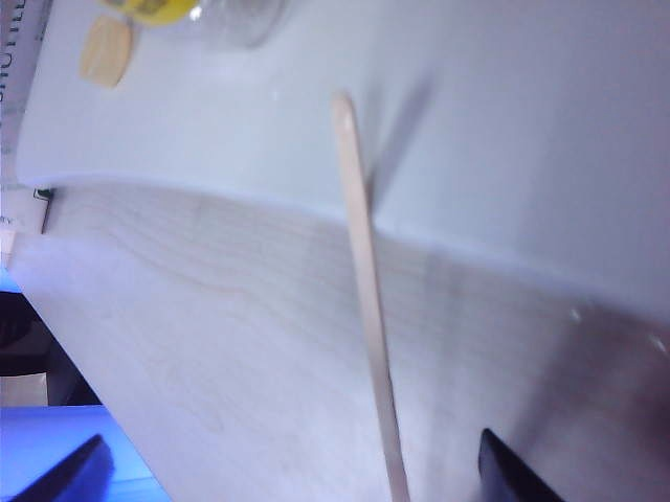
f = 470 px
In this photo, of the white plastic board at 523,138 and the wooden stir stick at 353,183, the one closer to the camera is the white plastic board.
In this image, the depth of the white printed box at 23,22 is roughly 19.1 inches.
